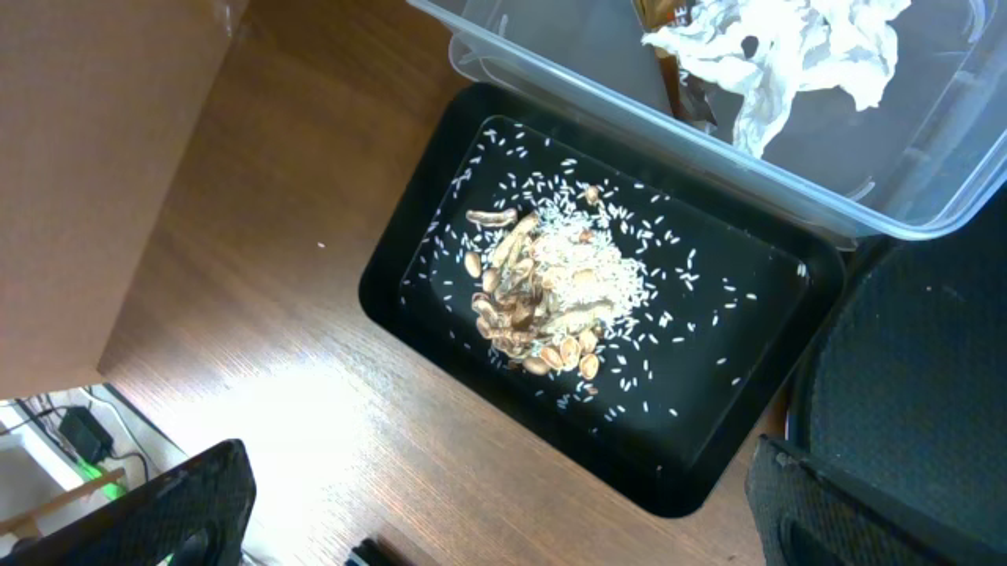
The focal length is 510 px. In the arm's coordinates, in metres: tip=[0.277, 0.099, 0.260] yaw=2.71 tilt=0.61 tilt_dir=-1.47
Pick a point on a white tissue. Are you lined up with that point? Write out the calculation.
White tissue: pixel (826, 38)
Where the gripper would land if lowered straight down: (635, 356)
Gap right in the picture ≈ 0.109 m
Gap up in the picture ≈ 0.181 m
Picture right, in the arm's axes = (cos(yaw), sin(yaw)) = (cos(2.71), sin(2.71)) = (-0.908, 0.418)
Picture up, in the arm's axes = (-sin(yaw), cos(yaw)) = (-0.418, -0.908)
Move = gap right · picture right + gap up · picture up = 0.109 · (-0.908, 0.418) + 0.181 · (-0.418, -0.908) = (-0.175, -0.119) m
Goal = tip + move = (0.277, 0.099) + (-0.175, -0.119) = (0.102, -0.020) m
Distance to move = √((-0.175)² + (-0.119)²) = 0.212 m
Lined up (within 0.02 m)? 0.212 ≥ 0.02, so no
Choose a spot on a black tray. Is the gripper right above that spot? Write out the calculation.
Black tray: pixel (658, 450)
Where the gripper would land if lowered straight down: (635, 356)
Gap right in the picture ≈ 0.015 m
Gap up in the picture ≈ -0.063 m
Picture right, in the arm's axes = (cos(yaw), sin(yaw)) = (cos(2.71), sin(2.71)) = (-0.908, 0.418)
Picture up, in the arm's axes = (-sin(yaw), cos(yaw)) = (-0.418, -0.908)
Move = gap right · picture right + gap up · picture up = 0.015 · (-0.908, 0.418) + (-0.063) · (-0.418, -0.908) = (0.013, 0.063) m
Goal = tip + move = (0.277, 0.099) + (0.013, 0.063) = (0.290, 0.162) m
Distance to move = √(0.013² + 0.063²) = 0.064 m
Lined up (within 0.02 m)? 0.064 ≥ 0.02, so no
